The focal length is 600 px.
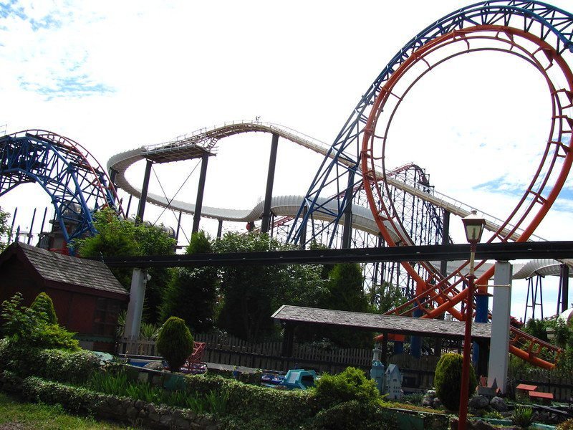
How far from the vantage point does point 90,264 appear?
57.6 ft

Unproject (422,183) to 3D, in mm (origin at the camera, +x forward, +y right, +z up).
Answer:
(44000, 9990, 2281)

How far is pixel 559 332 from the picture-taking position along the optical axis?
22891 mm

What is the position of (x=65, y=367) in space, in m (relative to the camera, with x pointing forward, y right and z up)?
(11.01, -4.05, -2.79)

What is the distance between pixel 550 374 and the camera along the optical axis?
1658 centimetres

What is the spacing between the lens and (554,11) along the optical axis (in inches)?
869

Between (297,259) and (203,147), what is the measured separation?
23693mm

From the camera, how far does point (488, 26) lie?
23891mm

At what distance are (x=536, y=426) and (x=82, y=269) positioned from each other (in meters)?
12.4

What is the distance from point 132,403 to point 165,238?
2160cm

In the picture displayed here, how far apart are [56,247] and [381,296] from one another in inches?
984

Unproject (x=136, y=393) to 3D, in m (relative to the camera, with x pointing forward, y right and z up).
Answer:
(10.08, -2.52, -3.00)

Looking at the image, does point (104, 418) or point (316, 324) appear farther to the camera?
point (316, 324)

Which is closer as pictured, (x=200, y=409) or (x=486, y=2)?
(x=200, y=409)

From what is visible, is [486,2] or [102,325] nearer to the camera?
[102,325]

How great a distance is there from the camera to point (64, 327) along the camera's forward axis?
15.0 meters

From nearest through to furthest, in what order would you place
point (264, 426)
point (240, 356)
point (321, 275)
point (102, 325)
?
point (264, 426) → point (102, 325) → point (240, 356) → point (321, 275)

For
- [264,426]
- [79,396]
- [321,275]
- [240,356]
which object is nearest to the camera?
[264,426]

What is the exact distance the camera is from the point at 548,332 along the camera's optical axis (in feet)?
89.2

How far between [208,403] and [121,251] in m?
17.2

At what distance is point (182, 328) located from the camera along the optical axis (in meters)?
12.6

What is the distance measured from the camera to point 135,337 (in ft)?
61.4

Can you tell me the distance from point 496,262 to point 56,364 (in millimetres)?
9727
